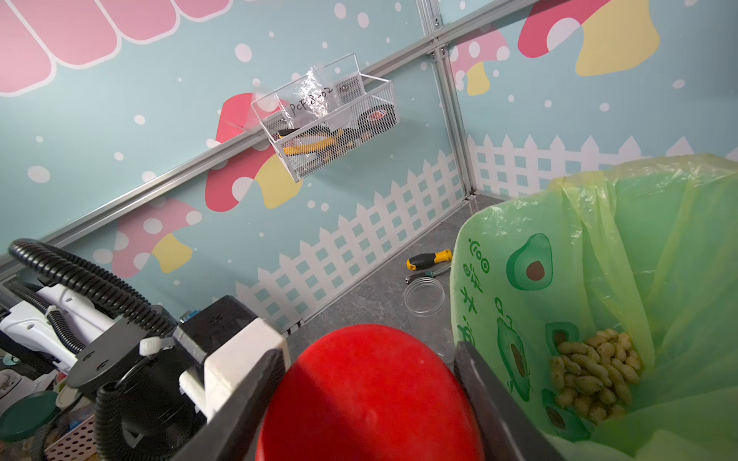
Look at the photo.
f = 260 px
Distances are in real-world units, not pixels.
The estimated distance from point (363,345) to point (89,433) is 0.845 metres.
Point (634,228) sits 0.240 metres from the camera.
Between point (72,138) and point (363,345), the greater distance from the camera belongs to point (72,138).
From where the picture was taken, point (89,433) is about 0.556 metres away.
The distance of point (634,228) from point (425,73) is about 0.605 metres.
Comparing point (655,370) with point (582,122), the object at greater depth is point (582,122).
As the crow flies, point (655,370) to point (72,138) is 0.872 metres.
